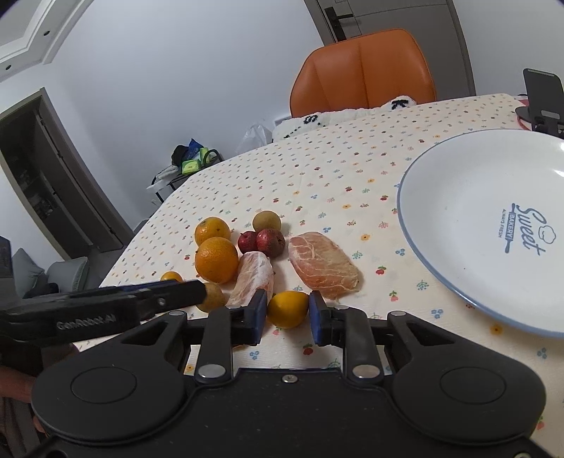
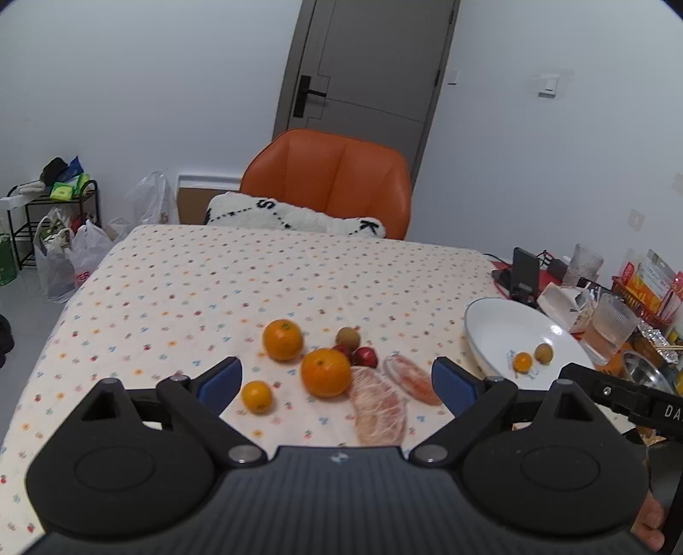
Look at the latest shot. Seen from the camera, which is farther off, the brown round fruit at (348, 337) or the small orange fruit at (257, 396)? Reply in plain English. Between the brown round fruit at (348, 337) and the small orange fruit at (257, 396), the greater distance from the camera belongs to the brown round fruit.
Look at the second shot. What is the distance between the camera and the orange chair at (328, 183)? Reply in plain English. The orange chair at (328, 183) lies at roughly 87.2 cm from the camera.
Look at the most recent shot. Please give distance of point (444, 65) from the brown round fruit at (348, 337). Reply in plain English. The estimated distance from the brown round fruit at (348, 337) to point (444, 65) is 187.7 cm.
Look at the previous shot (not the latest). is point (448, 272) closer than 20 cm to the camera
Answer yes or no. Yes.
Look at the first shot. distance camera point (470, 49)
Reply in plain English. The distance from the camera to point (470, 49) is 99.3 cm.
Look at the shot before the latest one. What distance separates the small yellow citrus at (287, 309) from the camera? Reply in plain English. Along the camera's viewing axis, the small yellow citrus at (287, 309) is 13.9 cm out.
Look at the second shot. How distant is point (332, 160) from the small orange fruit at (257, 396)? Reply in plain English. The vector from the small orange fruit at (257, 396) to point (332, 160) has a length of 76.9 cm.
